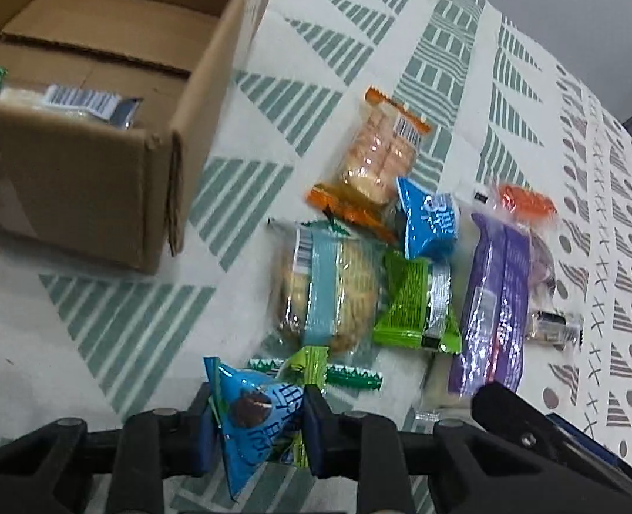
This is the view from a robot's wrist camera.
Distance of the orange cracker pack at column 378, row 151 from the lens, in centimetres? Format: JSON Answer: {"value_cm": 23.5}
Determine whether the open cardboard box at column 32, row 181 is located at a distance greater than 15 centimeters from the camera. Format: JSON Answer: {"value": false}
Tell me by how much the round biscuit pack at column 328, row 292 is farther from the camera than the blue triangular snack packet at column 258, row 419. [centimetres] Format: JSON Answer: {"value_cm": 6.3}
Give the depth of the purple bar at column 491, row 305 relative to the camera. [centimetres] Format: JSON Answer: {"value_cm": 20.9}
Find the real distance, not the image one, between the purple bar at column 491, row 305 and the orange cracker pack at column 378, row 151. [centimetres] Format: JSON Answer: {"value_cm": 10.1}
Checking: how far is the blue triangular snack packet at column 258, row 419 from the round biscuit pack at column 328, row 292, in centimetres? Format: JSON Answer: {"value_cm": 7.4}
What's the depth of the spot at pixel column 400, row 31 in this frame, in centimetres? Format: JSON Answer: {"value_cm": 35.5}
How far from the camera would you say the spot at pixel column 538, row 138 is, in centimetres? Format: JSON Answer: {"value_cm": 37.1}
